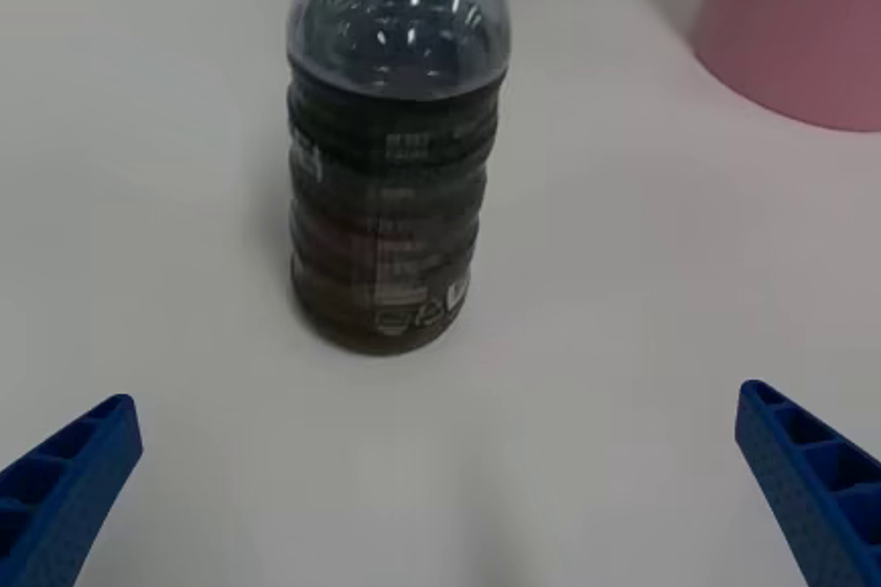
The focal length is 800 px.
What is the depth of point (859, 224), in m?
0.391
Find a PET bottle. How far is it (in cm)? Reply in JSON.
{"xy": [394, 143], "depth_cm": 23.2}
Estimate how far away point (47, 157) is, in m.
0.364
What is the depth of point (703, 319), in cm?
32.8
